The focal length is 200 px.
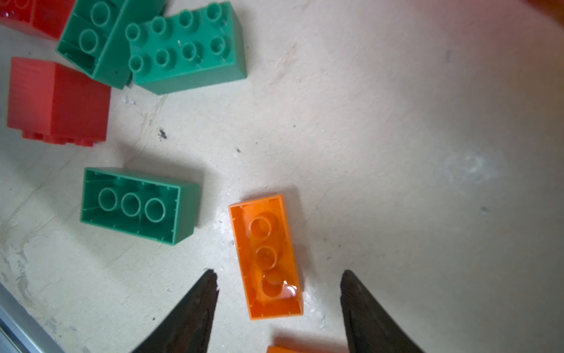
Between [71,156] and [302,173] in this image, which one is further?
[71,156]

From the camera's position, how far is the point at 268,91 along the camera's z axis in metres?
0.123

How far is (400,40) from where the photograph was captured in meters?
0.110

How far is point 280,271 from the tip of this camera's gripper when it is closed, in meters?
0.023

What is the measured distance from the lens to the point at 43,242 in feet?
0.507

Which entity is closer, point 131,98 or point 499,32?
point 499,32

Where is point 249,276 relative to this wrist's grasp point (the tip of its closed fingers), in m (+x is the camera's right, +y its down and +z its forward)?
(-0.017, 0.007, 0.024)

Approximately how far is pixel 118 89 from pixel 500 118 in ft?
0.773

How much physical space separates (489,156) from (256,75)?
137 mm

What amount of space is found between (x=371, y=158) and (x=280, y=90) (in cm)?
6.6

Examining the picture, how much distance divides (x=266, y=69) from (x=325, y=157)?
0.205ft

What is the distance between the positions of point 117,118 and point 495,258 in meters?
0.248

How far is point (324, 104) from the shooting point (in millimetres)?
118

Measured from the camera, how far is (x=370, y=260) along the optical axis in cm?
11.7

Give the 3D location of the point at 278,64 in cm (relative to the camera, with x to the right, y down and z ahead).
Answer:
(0.0, -6.3, 12.1)

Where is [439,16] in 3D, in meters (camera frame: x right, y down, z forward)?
(0.087, -0.080, 0.107)

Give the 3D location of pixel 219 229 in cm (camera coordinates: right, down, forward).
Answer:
(-4.0, 3.4, 13.2)

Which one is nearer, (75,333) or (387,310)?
(387,310)

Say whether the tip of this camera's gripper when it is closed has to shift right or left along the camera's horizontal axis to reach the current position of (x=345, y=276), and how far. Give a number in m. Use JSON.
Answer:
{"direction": "right", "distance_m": 0.031}

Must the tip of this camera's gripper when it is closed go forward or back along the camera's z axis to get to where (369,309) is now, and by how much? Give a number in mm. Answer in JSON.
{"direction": "back", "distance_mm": 24}

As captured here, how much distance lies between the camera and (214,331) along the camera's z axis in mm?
135

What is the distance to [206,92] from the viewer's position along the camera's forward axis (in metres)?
0.130

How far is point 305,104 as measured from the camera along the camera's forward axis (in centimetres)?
12.0

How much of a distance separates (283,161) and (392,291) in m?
0.096

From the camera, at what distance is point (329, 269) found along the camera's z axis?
12.2 centimetres
